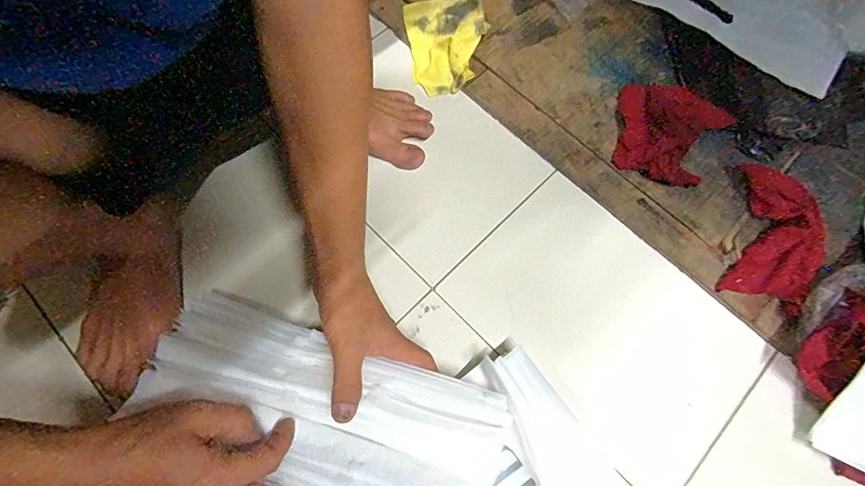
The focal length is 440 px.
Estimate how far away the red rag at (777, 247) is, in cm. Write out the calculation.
Opposite edges: (771, 167), (748, 294)
True size: about 14.2 cm
Size in the image = sqrt((771 - 748)^2 + (294 - 167)^2) = 129 px
Depth = focal length * true size / size in the image = 440 * 14.2 / 129 = 48.4 cm
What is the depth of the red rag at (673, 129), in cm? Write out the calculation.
Opposite edges: (621, 122), (736, 122)
True size: about 14.0 cm
Size in the image = 736 - 621 = 115 px
Depth = focal length * true size / size in the image = 440 * 14.0 / 115 = 53.6 cm
